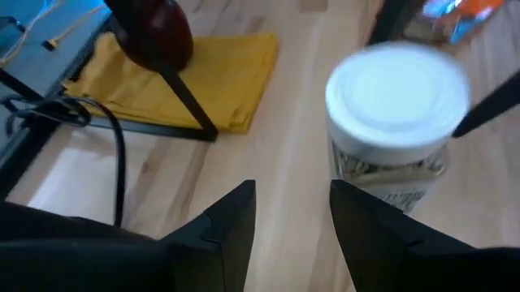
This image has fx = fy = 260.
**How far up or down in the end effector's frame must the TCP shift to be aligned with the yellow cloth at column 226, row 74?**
Up 0.036m.

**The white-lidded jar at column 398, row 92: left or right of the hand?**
Right.

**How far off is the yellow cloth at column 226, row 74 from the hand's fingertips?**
0.184m.

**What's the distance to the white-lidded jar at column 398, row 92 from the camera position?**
0.088m.

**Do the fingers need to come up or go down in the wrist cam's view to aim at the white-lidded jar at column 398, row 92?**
Up.

